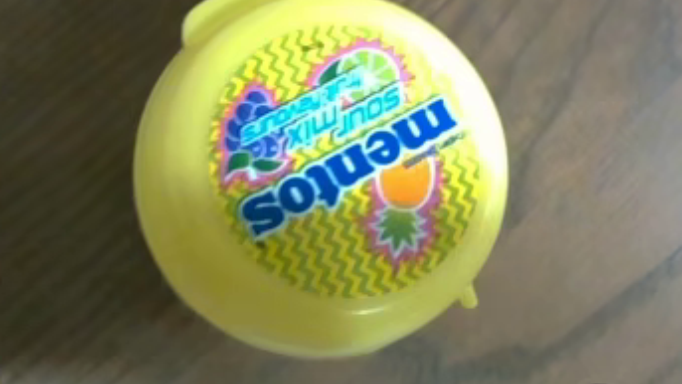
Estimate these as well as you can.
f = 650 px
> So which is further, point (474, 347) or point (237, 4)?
point (474, 347)
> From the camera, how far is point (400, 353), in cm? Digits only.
18.1
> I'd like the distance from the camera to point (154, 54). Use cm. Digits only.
17.9
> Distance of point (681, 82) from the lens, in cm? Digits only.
22.0
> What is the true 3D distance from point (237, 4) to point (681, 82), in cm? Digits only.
17.4
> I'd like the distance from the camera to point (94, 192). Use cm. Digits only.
16.8
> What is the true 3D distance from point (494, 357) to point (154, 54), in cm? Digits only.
12.8
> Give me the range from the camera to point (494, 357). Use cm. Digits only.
18.8
